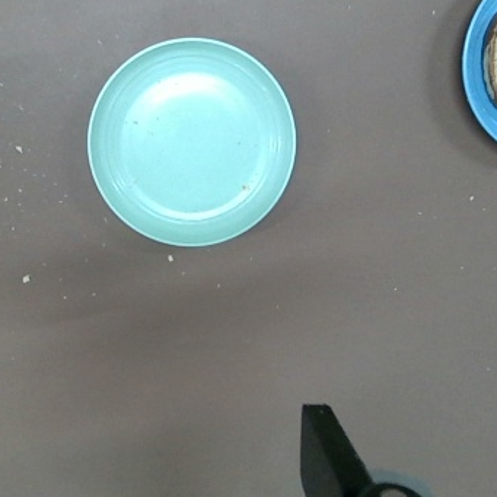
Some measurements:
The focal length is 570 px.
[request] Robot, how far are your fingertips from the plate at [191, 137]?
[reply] Approximately 41.3 cm.
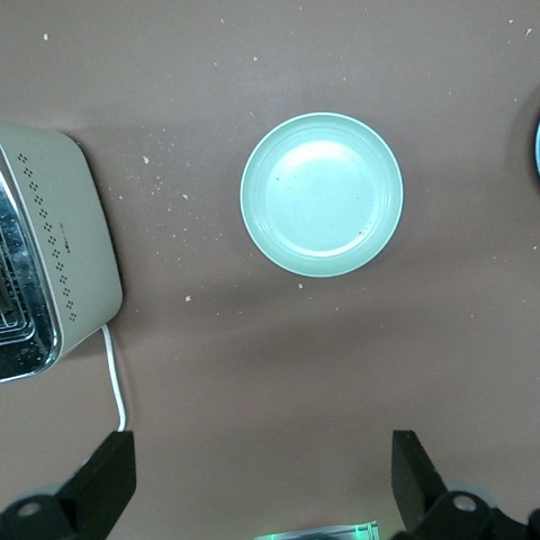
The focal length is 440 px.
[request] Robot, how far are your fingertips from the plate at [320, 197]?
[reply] Approximately 41.9 cm.
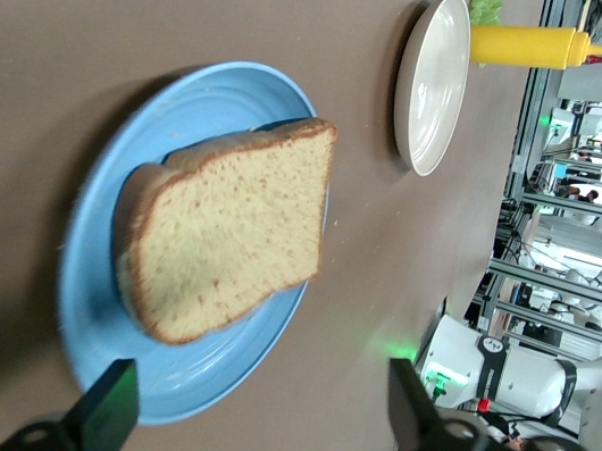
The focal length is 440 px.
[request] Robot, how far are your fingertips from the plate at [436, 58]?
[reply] Approximately 42.9 cm.
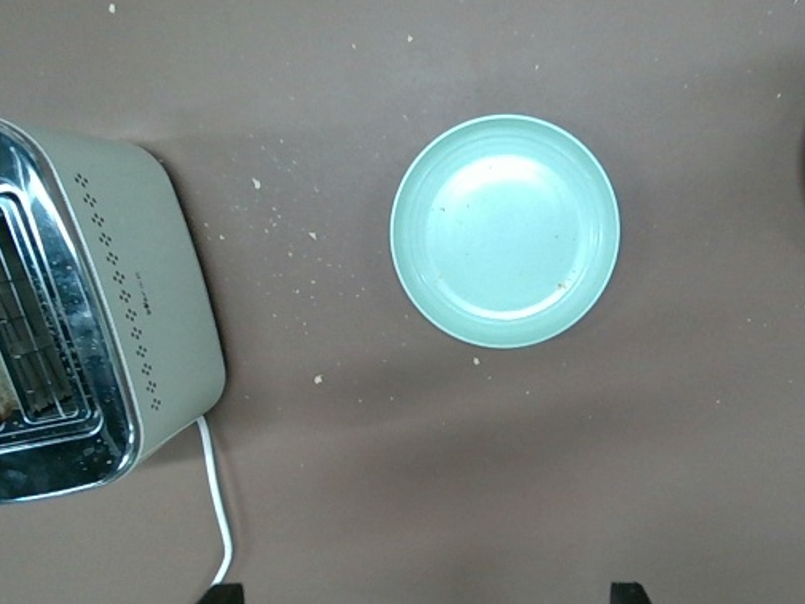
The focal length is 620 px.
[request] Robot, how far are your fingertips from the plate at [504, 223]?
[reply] Approximately 42.9 cm.
